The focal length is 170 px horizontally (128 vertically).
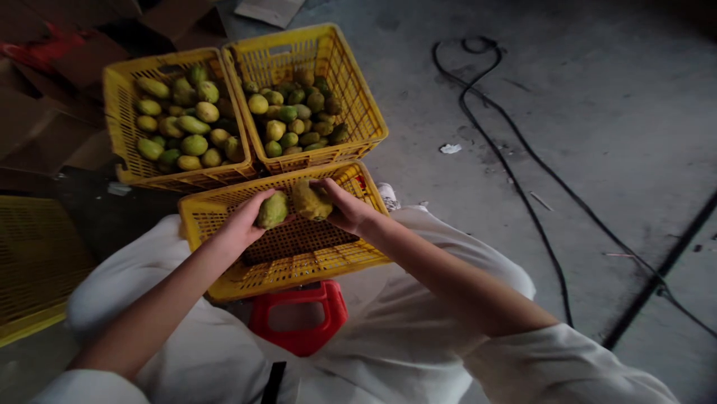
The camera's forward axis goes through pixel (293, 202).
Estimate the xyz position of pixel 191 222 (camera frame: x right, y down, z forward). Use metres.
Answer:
(-0.270, 0.070, 0.460)

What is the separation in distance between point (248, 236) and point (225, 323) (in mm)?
245

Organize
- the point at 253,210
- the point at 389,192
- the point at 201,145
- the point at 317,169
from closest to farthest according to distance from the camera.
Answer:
the point at 253,210 → the point at 317,169 → the point at 201,145 → the point at 389,192

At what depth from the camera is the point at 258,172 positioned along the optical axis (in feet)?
1.811

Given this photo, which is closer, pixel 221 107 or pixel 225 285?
pixel 225 285

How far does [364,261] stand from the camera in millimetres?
428

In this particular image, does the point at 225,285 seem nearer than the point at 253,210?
No

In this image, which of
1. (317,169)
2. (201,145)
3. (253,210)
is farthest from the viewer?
(201,145)

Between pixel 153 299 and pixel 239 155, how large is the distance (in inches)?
17.09

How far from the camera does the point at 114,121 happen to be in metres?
0.484

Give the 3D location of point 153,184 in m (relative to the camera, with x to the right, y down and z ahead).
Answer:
(-0.398, -0.070, 0.498)

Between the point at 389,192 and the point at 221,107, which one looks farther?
the point at 389,192

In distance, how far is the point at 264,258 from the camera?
2.173ft

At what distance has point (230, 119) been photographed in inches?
21.67

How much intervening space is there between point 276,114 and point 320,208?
1.673ft

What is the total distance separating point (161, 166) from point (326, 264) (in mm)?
667

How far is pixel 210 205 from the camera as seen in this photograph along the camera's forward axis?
1.791 ft

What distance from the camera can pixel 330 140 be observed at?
64.7 centimetres

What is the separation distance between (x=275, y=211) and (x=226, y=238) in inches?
3.21

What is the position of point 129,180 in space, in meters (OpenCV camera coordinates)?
(-0.438, -0.077, 0.467)

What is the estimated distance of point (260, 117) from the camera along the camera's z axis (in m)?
0.646

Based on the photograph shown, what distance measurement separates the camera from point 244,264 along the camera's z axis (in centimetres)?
64.8

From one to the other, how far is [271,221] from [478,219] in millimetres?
874
